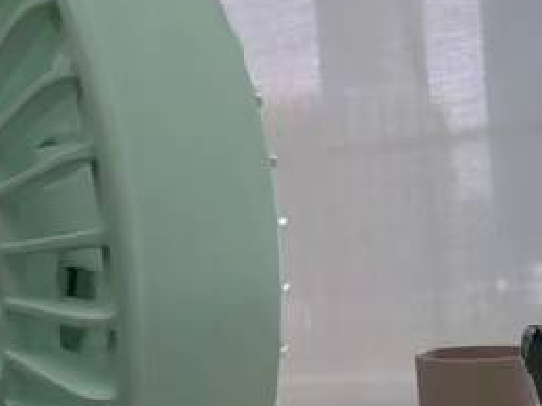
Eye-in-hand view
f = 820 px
<question>I need to know which of the spot at (351, 26) and the spot at (9, 63) is farther from the camera.</question>
<answer>the spot at (351, 26)</answer>
<question>Work out how far the spot at (26, 261) is from the camera's viewpoint.</question>
<answer>around 11.2 centimetres</answer>
<question>Which sits further from the lens, the spot at (440, 34) or the spot at (174, 88)?</question>
<answer>the spot at (440, 34)</answer>
<question>Is the spot at (232, 367) nearer to the camera than the spot at (372, 80), or the other way round?</question>
<answer>the spot at (232, 367)</answer>
<question>What distance separates the spot at (440, 34) from the spot at (26, 261)?</question>
<answer>around 69.6 centimetres</answer>
